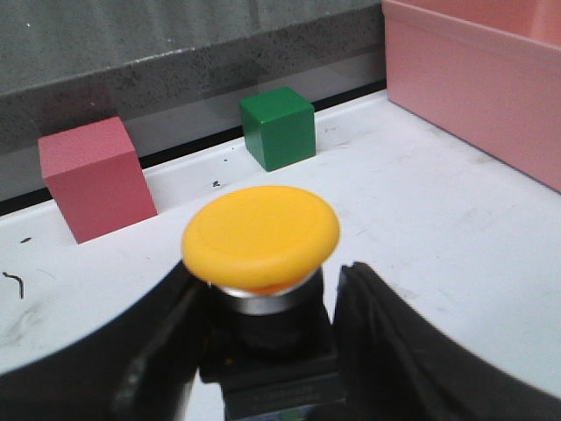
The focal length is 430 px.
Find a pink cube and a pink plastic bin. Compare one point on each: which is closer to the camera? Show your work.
Pink cube: at (90, 167), depth: about 28.7 cm
Pink plastic bin: at (474, 65), depth: about 32.6 cm
Compare the depths: 28.7 < 32.6
Answer: pink cube
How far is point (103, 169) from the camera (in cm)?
29.2
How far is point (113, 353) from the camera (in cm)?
7.2
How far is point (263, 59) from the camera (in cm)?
38.4
